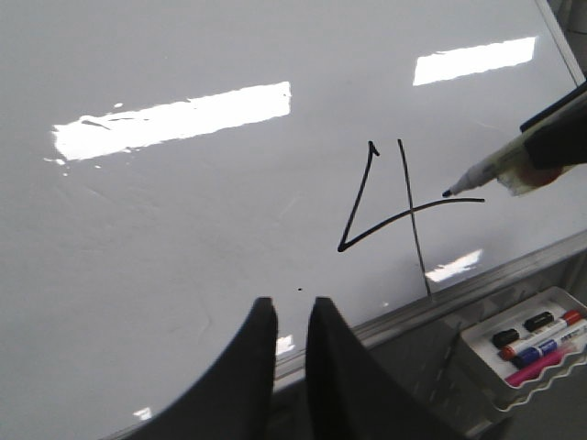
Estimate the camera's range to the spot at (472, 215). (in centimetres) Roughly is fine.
About 43 cm.
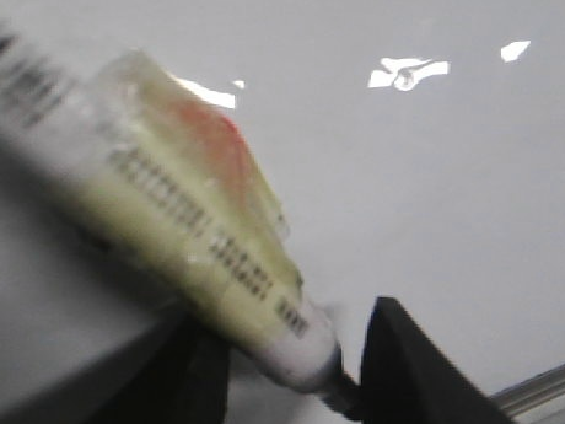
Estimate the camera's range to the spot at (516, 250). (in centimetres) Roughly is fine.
About 16 cm.
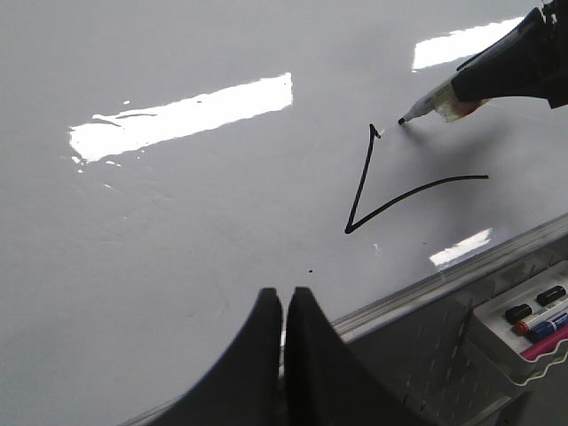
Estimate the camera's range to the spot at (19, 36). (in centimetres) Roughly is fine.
About 31 cm.
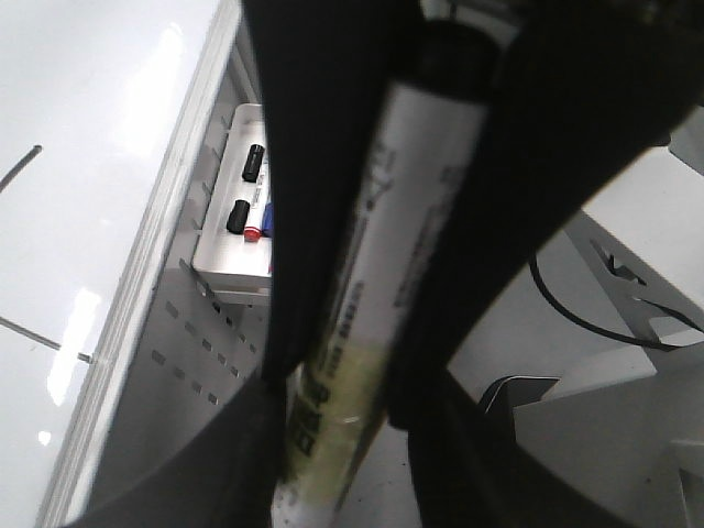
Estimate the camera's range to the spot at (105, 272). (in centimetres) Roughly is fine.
About 30 cm.
